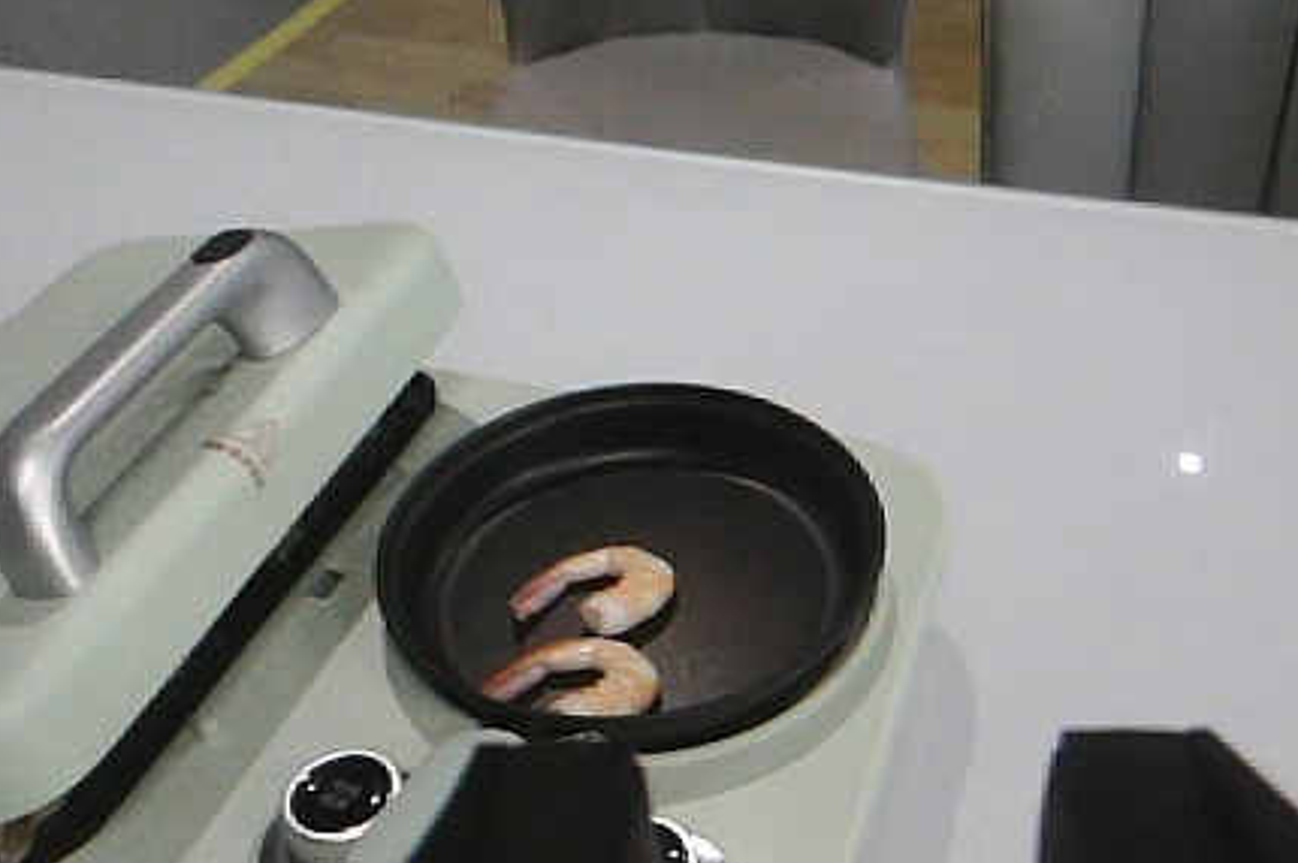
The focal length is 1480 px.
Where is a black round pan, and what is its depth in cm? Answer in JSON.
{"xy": [710, 478], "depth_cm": 54.2}
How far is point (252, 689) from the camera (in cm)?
45.8
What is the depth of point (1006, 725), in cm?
52.4
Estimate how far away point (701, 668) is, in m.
0.466
